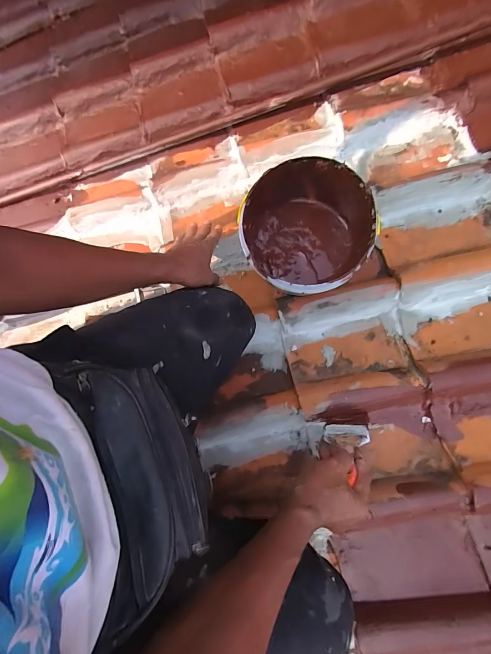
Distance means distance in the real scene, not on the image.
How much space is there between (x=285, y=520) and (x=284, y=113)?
835 mm

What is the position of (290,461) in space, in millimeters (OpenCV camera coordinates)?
(89, 261, 649)

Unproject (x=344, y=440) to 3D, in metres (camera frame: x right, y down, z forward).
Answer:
(0.163, 0.186, 0.547)

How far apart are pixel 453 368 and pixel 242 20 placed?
37.62 inches

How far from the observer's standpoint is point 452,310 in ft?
2.052

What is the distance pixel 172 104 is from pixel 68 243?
0.717 m

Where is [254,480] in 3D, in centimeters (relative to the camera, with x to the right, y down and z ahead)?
(1.8, 29.8, 65.1)

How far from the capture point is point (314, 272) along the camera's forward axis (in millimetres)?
607

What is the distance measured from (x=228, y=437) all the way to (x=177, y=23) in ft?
3.722

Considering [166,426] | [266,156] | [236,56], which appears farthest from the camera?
[236,56]

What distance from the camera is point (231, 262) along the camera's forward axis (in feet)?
2.456

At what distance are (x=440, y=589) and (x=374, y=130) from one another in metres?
0.868

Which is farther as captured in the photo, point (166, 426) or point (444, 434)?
point (444, 434)

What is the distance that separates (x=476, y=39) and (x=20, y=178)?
1.171m

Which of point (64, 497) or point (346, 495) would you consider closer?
point (64, 497)

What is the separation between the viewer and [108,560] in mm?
260

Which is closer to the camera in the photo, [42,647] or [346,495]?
[42,647]

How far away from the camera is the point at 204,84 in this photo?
88.4 cm

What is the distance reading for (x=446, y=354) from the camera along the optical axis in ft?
1.998

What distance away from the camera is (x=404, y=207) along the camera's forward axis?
26.12 inches

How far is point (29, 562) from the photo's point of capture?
211mm

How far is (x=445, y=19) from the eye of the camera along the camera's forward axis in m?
0.693

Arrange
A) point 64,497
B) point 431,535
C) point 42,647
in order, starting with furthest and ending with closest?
point 431,535, point 64,497, point 42,647
